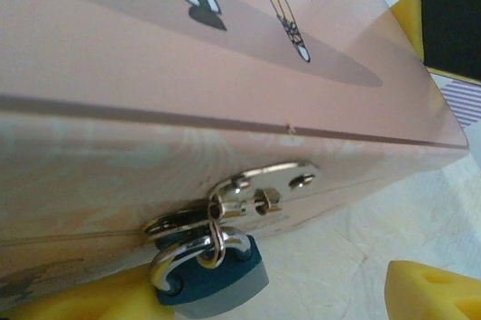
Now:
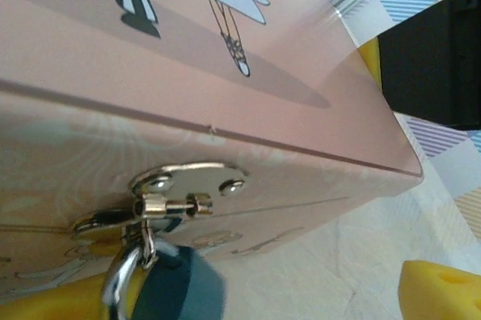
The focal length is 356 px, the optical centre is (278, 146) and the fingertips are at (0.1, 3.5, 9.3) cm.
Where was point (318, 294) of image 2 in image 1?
[324, 256]
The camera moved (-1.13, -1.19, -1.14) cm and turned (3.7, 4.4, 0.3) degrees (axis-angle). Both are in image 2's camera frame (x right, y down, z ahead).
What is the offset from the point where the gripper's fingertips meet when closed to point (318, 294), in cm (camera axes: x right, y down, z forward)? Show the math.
Same point in image 1: (324, 256)
Lens distortion: small
Without the rotation = (324, 256) rotated by (-3.7, -4.4, -0.3) degrees = (298, 281)
Parallax in x = 298 - 318 = -20 px
Pixels from centre = 298 - 278 = 20 px
Depth = (focal length * move right - pixels from centre * move ahead) / parallax = (356 * (-1.13) - 20 * (-1.14)) / (-20) = (-402.28 - (-22.8)) / (-20) = -379.48 / (-20) = 19.0 cm
Right of the camera = (x - centre x) * depth / focal length = (318 - 278) * 19.0 / 356 = 2.1 cm
Down from the camera = (y - centre y) * depth / focal length = (294 - 146) * 19.0 / 356 = 7.9 cm
From the fingertips = (right, down, depth) - fingertips = (2.1, 7.9, 19.0) - (0.1, 3.5, 9.3) = (2.0, 4.4, 9.7) cm
Between the fingers? no
